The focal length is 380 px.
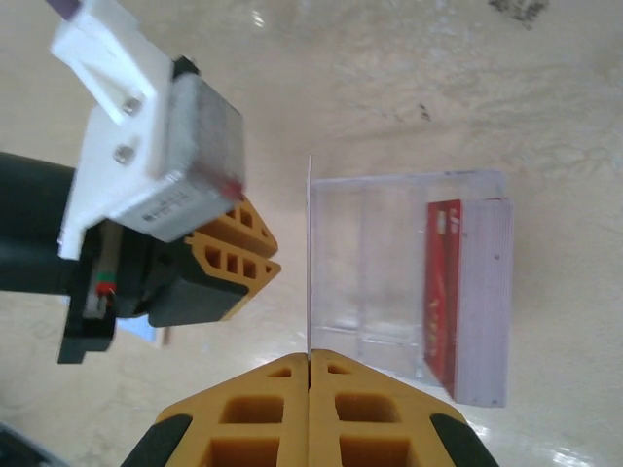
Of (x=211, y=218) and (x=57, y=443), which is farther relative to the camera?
(x=57, y=443)

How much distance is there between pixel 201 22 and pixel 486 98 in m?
0.24

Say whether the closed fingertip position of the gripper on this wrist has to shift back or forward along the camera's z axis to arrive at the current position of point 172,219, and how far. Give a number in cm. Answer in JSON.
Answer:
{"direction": "forward", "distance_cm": 2.9}

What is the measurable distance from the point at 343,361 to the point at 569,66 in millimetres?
213

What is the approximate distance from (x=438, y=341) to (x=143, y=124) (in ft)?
0.52

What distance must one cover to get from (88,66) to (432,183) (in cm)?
18.9

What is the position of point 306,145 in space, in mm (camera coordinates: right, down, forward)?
(-2, -62, 276)

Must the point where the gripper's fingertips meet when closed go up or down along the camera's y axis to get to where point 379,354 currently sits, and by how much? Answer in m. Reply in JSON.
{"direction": "down", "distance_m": 0.049}

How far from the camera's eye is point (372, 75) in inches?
9.95

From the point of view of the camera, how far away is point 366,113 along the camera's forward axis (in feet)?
0.84

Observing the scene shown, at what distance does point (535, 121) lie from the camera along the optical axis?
0.694 ft

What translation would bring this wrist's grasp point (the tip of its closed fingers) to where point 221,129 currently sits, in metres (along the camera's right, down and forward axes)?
(-0.028, -0.066, 0.027)

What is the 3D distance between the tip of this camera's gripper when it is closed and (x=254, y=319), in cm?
21.5

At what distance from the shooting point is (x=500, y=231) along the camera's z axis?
0.15 m

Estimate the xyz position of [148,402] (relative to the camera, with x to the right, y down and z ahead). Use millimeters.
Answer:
(-151, 161, 358)

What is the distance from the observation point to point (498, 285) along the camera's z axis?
0.15m

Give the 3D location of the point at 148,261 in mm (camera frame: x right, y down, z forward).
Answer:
(-66, 12, 157)

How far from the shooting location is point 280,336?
291 millimetres

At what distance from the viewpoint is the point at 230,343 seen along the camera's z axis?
1.027 feet

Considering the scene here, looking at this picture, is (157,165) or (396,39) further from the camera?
(396,39)

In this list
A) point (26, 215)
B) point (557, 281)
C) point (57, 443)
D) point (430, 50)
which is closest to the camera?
point (26, 215)

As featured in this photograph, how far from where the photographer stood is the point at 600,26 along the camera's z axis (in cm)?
19.7

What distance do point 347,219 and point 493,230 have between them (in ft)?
0.40

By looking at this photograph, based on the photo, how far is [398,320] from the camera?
0.25 meters

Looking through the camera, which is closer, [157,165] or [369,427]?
[369,427]

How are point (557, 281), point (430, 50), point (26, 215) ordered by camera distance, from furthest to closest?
point (430, 50)
point (557, 281)
point (26, 215)

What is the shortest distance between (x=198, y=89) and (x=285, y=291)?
19.3cm
